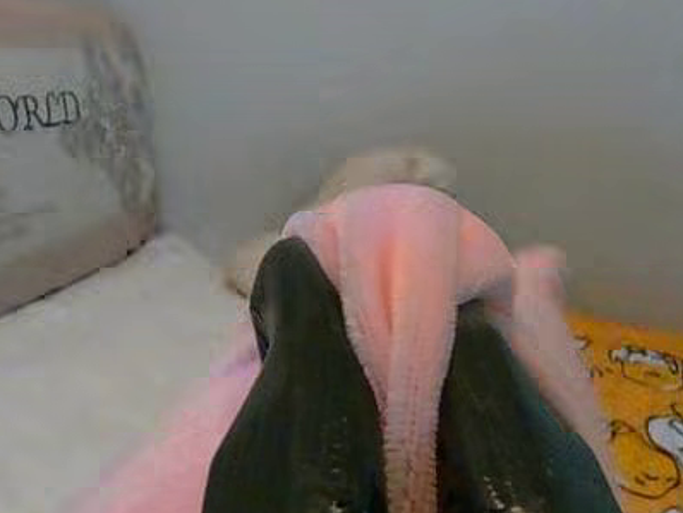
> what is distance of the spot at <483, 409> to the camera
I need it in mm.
Approximately 64 mm.
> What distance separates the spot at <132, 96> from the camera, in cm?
Looks like 131 cm.
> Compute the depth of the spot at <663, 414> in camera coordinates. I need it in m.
It's 1.02 m away.
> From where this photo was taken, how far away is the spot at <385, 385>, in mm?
Around 68 mm.
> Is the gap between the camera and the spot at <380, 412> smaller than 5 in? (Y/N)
Y.
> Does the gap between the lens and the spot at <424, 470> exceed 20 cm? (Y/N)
N.
